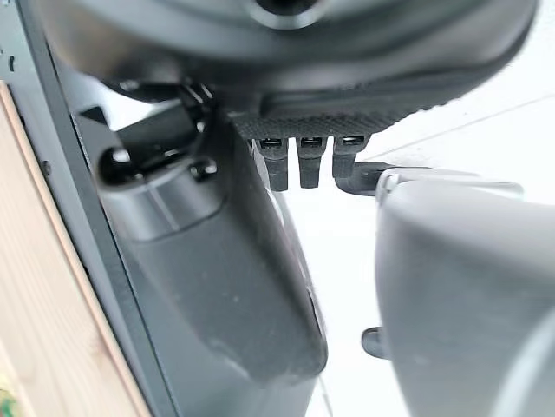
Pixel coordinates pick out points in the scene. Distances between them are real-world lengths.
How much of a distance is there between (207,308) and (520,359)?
103mm

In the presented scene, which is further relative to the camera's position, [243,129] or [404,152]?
[404,152]

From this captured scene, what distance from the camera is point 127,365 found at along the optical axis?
0.877 feet

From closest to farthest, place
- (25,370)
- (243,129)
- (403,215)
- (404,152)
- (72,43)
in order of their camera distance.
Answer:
(72,43)
(243,129)
(403,215)
(25,370)
(404,152)

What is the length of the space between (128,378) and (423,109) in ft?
1.096

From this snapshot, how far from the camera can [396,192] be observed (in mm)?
172

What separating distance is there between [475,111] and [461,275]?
20.40 inches

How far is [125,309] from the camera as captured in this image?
0.281 metres

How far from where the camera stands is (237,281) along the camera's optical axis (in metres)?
0.080

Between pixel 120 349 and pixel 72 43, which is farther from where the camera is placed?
pixel 120 349

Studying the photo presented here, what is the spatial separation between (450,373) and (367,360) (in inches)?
23.41

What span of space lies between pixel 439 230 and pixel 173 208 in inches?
5.11

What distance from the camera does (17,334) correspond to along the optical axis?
8.54 inches

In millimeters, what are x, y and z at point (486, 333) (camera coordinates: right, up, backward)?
(77, -43, -95)

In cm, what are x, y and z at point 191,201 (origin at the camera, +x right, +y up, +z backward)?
(-2.1, 0.3, -6.3)

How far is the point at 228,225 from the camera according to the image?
0.070 meters

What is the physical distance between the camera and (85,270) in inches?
10.35

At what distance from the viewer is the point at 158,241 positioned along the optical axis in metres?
0.068

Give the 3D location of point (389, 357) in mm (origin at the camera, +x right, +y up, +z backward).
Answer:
(51, -64, -117)

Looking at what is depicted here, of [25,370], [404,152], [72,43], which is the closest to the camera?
[72,43]

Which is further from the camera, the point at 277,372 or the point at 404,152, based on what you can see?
the point at 404,152

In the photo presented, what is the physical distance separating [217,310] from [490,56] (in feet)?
0.310

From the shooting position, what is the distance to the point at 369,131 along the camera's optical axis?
85mm
